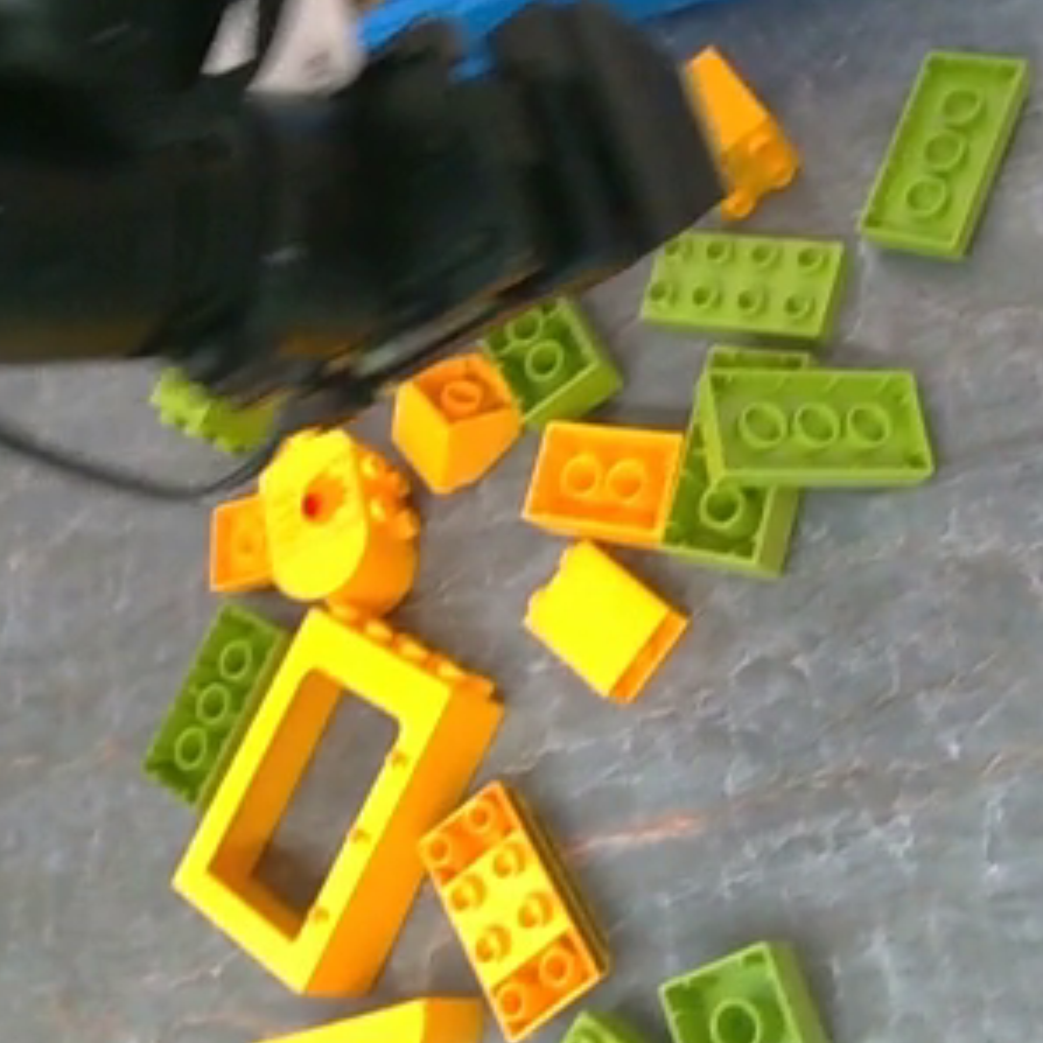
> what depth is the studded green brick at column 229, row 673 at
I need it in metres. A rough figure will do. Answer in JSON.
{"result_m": 0.46}
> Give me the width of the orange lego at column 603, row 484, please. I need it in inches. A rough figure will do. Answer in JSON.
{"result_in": 2}
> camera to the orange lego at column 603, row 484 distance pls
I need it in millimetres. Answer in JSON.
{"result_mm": 421}
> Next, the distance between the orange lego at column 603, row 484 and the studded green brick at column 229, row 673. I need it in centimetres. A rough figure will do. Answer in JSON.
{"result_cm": 15}
